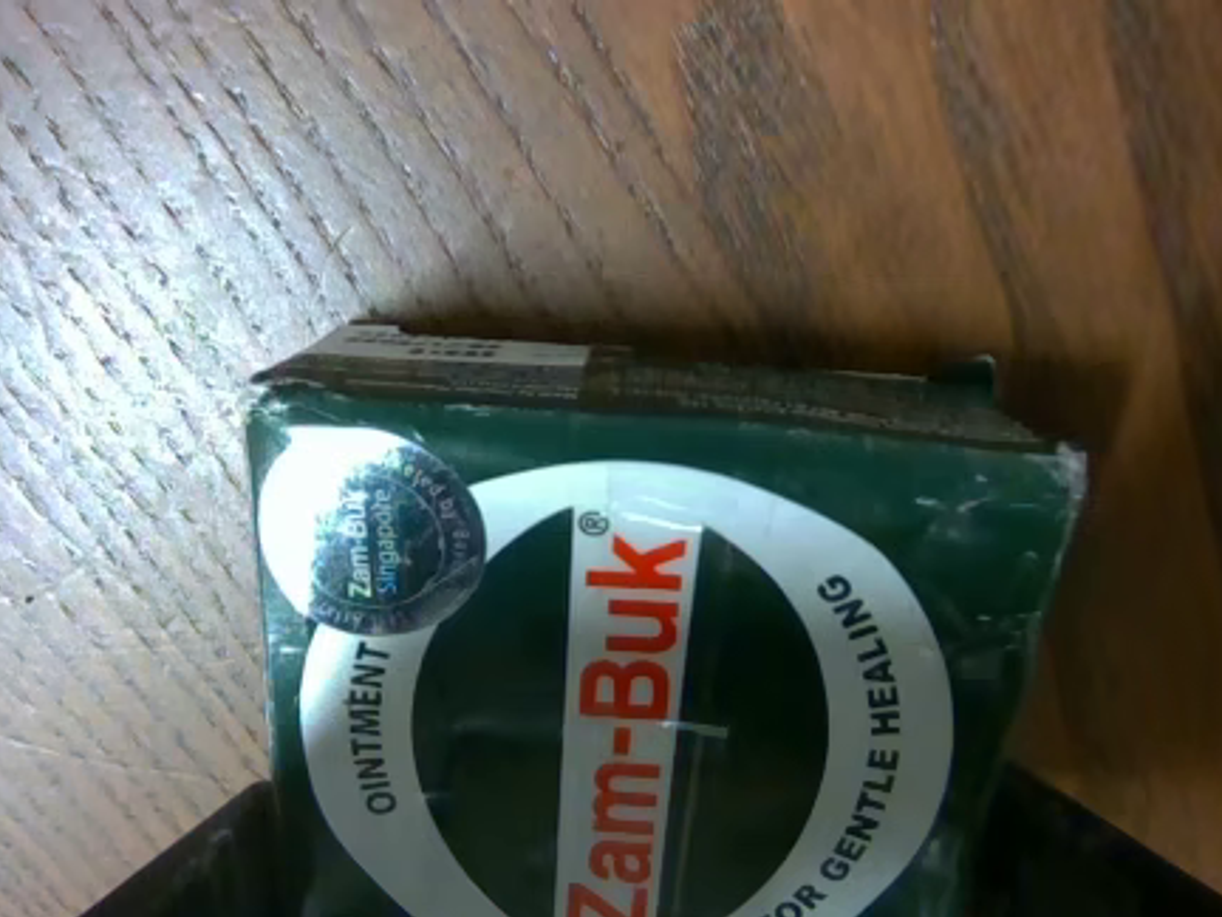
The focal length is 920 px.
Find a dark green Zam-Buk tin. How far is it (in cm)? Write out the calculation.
Location: (654, 584)
Edges: (270, 660), (1019, 694)
Size in the image = √((1019 − 270)² + (694 − 660)²) = 750 px
Real size ≈ 5.9 cm
Distance = focal length × real size / size in the image = 920 × 5.9 / 750 = 7.2 cm
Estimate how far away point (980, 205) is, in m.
0.081
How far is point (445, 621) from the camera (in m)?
0.071
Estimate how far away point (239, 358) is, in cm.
9.2
